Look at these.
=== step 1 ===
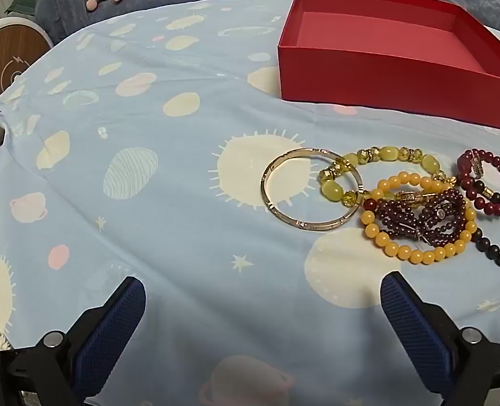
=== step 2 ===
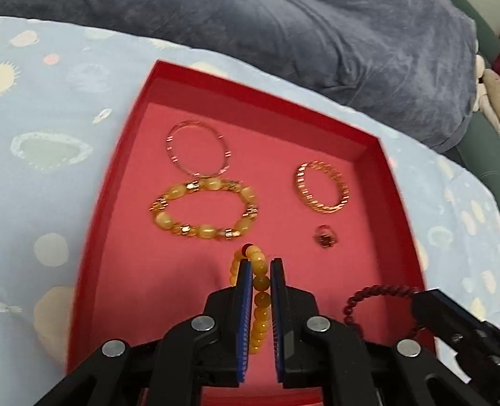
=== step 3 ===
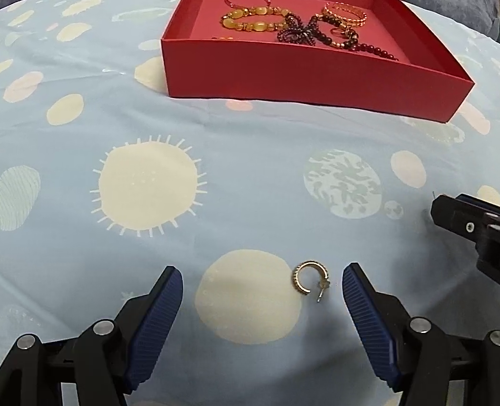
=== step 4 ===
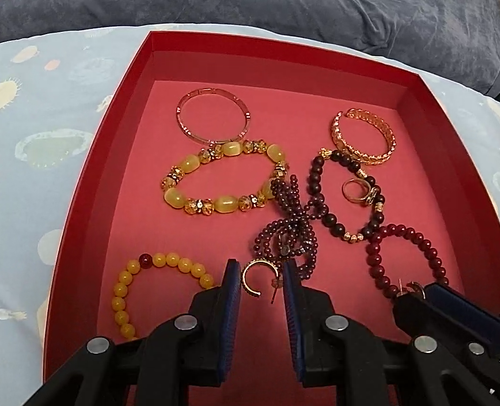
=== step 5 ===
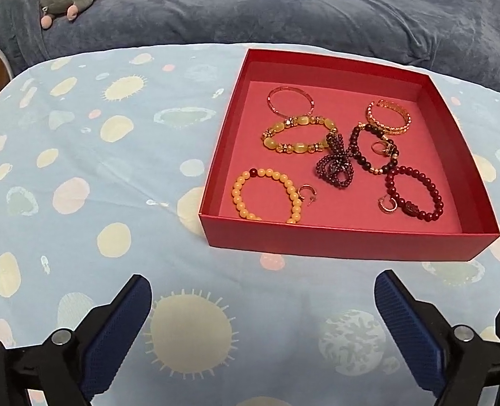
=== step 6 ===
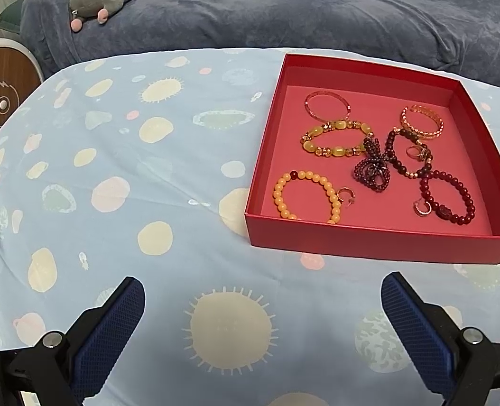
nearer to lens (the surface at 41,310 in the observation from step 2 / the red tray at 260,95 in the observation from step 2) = the surface at 41,310 in the observation from step 2
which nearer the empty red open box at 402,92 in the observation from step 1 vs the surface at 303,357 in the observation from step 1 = the surface at 303,357 in the observation from step 1
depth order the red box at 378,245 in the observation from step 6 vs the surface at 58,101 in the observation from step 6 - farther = the surface at 58,101 in the observation from step 6
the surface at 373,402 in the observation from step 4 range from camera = 0.050 m
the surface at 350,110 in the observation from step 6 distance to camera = 0.324 m
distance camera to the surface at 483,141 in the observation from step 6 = 0.238 m
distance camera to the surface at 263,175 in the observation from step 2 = 0.259 m
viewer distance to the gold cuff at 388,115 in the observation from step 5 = 0.322 m
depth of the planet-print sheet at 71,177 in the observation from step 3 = 0.157 m
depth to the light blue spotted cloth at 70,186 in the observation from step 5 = 0.268 m
